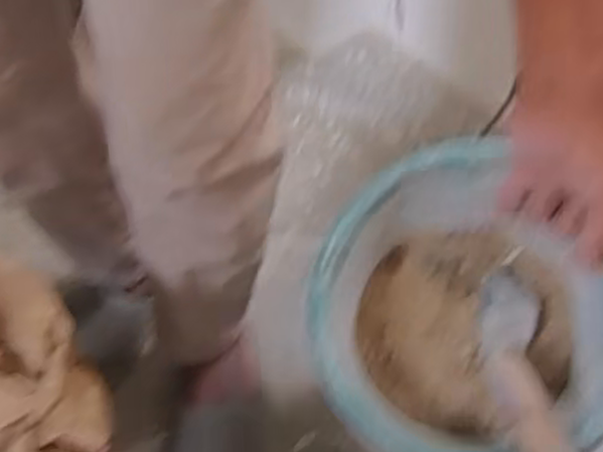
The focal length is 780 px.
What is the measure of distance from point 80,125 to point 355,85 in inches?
32.70

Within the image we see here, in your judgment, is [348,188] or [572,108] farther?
[348,188]

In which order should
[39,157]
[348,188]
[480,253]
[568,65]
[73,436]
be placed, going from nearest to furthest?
[568,65]
[73,436]
[39,157]
[480,253]
[348,188]

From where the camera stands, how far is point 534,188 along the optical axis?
1.611 ft

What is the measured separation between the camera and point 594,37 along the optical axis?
0.42 meters

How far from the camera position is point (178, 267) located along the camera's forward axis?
624mm

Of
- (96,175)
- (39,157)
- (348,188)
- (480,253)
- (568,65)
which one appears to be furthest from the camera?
(348,188)

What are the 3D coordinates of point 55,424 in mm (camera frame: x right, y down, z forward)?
(-169, 136, 515)

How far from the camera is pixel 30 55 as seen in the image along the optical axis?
515mm

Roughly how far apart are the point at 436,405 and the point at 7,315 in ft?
1.27

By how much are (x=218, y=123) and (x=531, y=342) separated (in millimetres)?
379

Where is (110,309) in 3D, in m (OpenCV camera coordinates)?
(-0.208, 0.091, 0.831)

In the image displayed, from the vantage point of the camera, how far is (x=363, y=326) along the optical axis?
2.457ft

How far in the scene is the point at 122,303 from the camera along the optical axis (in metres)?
0.83

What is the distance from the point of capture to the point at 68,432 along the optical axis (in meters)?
0.52

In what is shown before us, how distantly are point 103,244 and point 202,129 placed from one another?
0.33m

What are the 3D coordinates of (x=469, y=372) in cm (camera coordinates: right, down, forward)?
(15.2, 13.5, 73.8)

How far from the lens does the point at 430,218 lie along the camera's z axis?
2.410ft

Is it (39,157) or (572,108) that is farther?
(39,157)

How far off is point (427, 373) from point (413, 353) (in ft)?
0.07

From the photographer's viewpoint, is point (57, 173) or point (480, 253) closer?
point (57, 173)

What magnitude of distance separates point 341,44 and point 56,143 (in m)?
0.89

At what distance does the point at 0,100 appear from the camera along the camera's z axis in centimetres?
52.7
